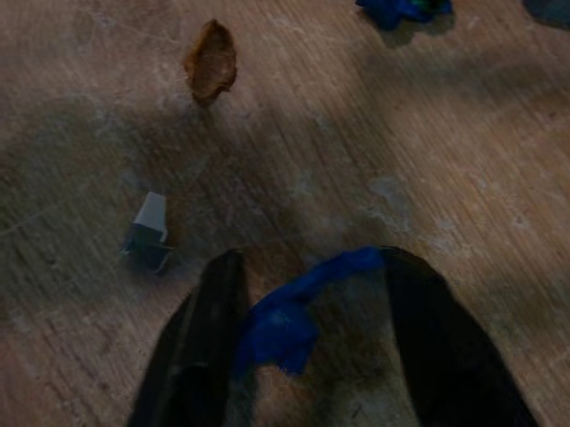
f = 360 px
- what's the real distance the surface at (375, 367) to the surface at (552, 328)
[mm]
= 53
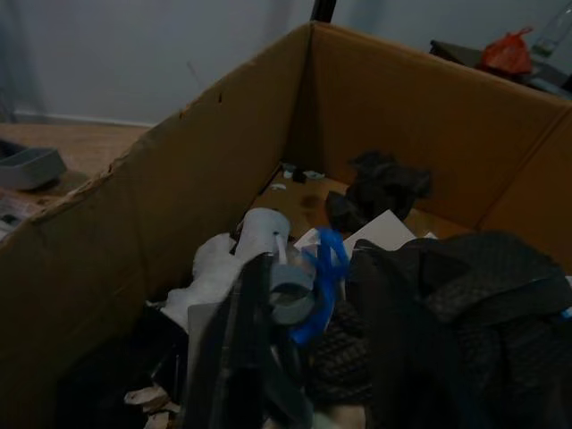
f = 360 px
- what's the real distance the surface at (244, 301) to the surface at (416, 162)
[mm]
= 303
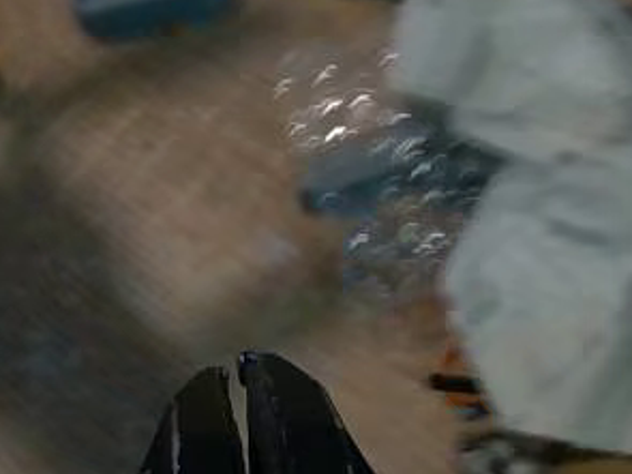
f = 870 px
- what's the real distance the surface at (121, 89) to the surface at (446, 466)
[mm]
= 148
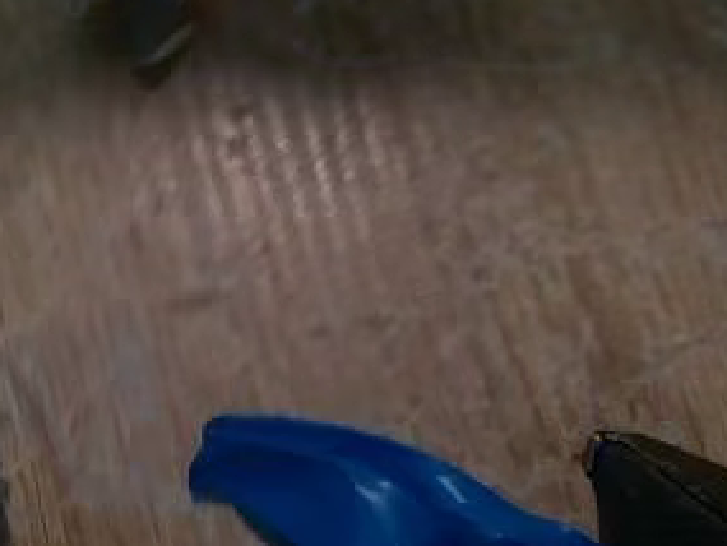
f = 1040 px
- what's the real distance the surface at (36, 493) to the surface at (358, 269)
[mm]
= 44
